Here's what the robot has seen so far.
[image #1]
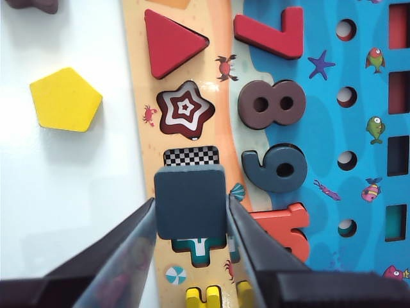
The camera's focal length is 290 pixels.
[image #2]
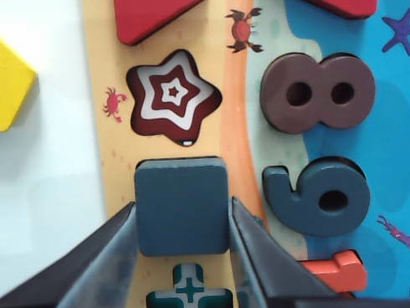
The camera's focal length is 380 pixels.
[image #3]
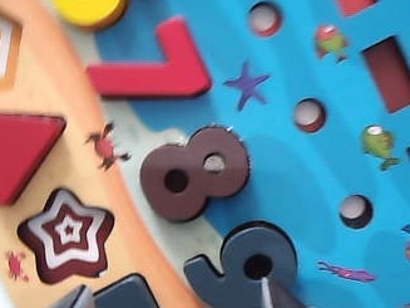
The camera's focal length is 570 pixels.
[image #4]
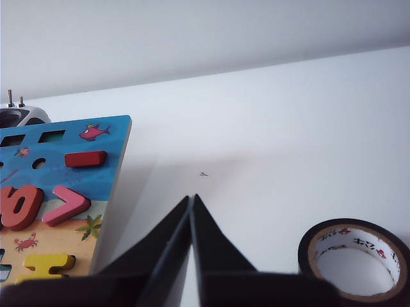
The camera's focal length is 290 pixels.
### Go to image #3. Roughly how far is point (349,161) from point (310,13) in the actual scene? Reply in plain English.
About 0.059m.

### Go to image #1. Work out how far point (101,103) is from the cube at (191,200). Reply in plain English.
0.103m or so.

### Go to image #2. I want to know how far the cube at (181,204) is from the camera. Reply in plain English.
Estimated at 0.120m.

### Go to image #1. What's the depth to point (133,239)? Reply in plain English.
That's 0.085m.

